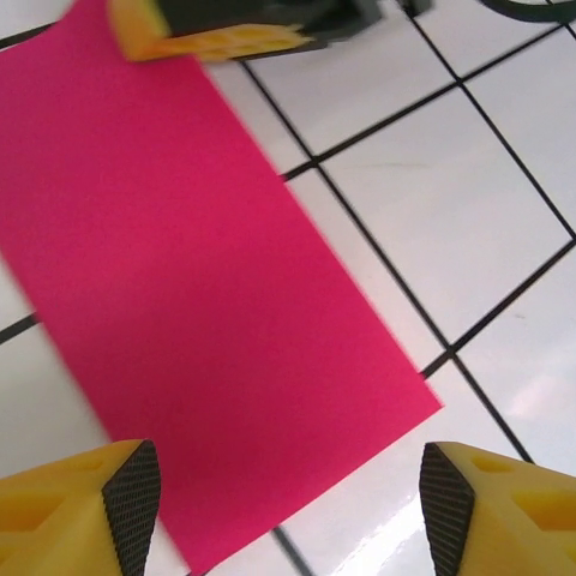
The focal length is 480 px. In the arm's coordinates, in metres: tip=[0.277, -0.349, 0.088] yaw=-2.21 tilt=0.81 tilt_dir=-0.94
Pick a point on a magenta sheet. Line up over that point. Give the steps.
Magenta sheet: at (204, 317)
Where the gripper would land: (221, 452)
Error right in the picture ≈ -0.008 m
Error up in the picture ≈ 0.048 m
Picture right, in the arm's axes = (cos(yaw), sin(yaw)) = (cos(-2.21), sin(-2.21)) = (-0.597, -0.803)
Picture up, in the arm's axes = (-sin(yaw), cos(yaw)) = (0.803, -0.597)
Move = error right × picture right + error up × picture up = -0.008 × (-0.597, -0.803) + 0.048 × (0.803, -0.597) = (0.043, -0.022) m
Target = tip + move = (0.277, -0.349) + (0.043, -0.022) = (0.320, -0.371) m
Length of the move = √(0.043² + (-0.022)²) = 0.048 m
Lined up already (within 0.02 m)? 0.048 ≥ 0.02, so no
